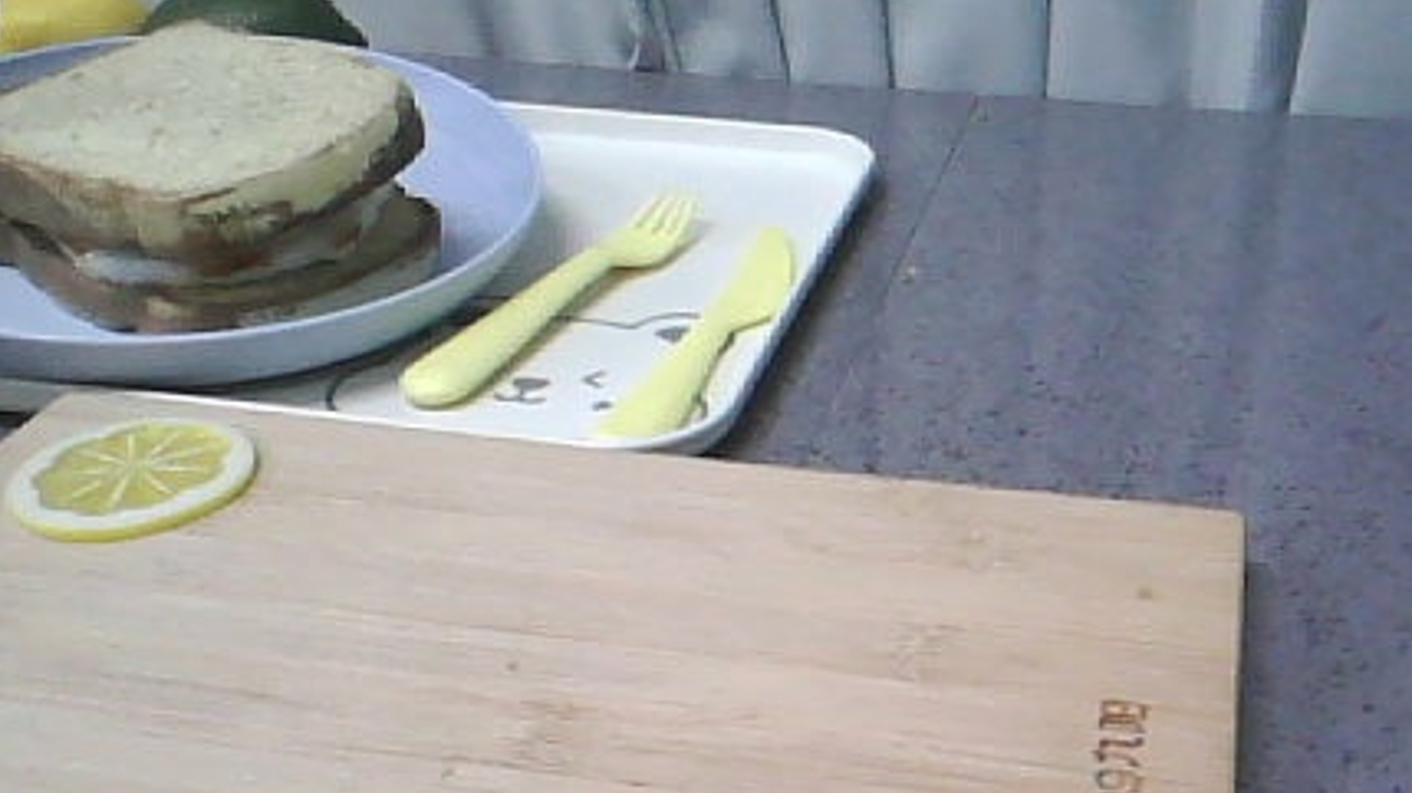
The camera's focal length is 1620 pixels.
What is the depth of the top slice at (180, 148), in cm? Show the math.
Physical size: about 11.8 cm
Edge pixels: (8, 215), (386, 70)
Size in the image = sqrt((386 - 8)^2 + (215 - 70)^2) = 405 px
Depth = focal length * physical size / size in the image = 1620 * 11.8 / 405 = 47.2 cm
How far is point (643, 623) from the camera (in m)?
0.374
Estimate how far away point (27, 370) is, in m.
0.470
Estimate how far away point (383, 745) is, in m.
0.339
